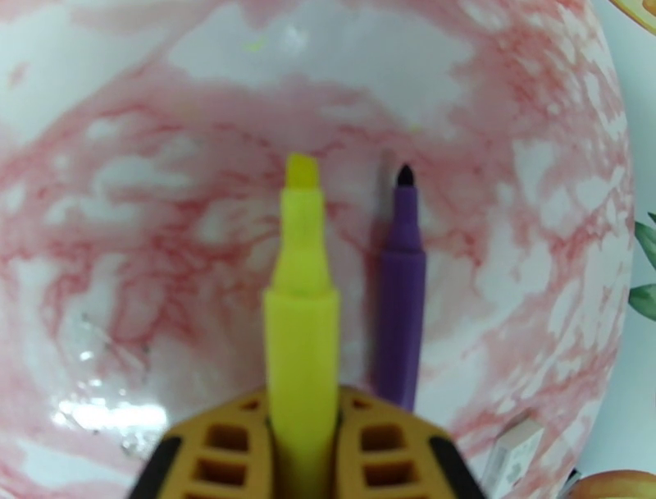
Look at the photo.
### Find which of the uncapped yellow marker @ <302, 328> and pixel <576, 385> lies farther from the camera.
pixel <576, 385>

### Estimate the camera's range to pixel <166, 80>. In m, please. Number only.
0.085

### Say the depth of the uncapped purple marker @ <400, 304>. In m, please. Number only.
0.098

### Which sits further from the lens, pixel <84, 414> or pixel <531, 267>?
pixel <531, 267>

### If I'm looking through this camera, how far away is pixel <193, 68>? In m, please. Number only.
0.087

